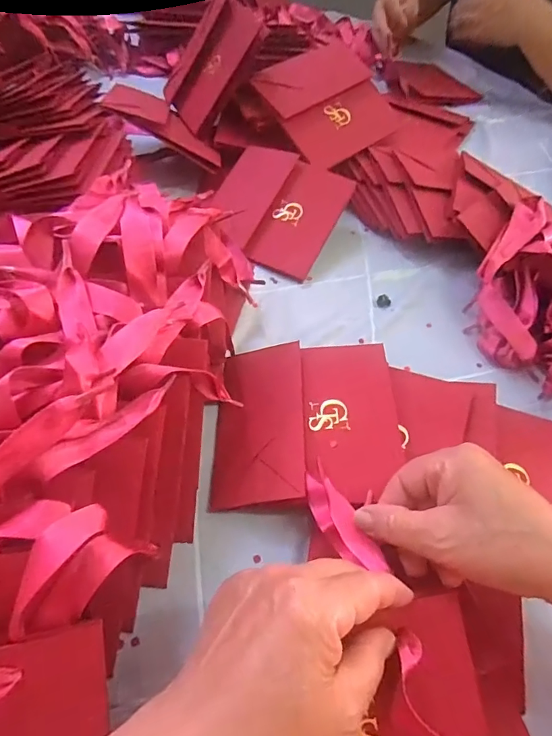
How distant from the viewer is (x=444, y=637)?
241 millimetres

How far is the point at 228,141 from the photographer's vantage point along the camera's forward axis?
1.854ft

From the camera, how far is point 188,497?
0.310 metres

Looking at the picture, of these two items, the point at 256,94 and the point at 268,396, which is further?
the point at 256,94

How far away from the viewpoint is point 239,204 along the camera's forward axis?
1.663 feet

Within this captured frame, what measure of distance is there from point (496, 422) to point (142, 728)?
0.311 m

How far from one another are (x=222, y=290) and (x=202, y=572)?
0.750 ft

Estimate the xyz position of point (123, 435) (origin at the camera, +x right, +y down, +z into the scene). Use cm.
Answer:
(-8.6, 3.8, 25.4)

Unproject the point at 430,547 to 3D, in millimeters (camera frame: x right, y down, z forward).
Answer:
(82, 95, 240)

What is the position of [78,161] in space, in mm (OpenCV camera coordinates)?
(-177, -186, 407)

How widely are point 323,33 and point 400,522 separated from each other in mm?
958

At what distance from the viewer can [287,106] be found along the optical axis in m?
0.540

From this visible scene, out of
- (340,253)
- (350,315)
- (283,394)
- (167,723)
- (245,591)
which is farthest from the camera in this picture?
(340,253)

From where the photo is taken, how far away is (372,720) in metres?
0.226

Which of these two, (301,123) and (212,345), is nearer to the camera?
(212,345)

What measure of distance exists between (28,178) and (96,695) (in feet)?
1.293

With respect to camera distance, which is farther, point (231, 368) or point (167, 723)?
point (231, 368)

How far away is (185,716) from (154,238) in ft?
0.882

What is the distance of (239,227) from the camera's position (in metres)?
0.488

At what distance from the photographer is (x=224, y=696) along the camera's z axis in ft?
0.576

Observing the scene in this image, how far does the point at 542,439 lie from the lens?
1.215 ft

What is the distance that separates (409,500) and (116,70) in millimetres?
816

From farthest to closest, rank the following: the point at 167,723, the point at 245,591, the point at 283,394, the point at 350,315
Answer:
the point at 350,315 > the point at 283,394 > the point at 245,591 > the point at 167,723
